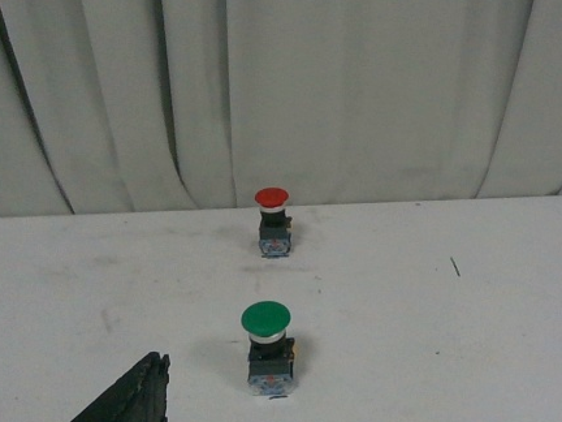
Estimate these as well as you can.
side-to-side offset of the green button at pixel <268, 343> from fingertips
Left 5 cm

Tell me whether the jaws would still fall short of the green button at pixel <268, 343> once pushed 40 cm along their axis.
No

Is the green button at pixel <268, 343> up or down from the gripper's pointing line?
Down

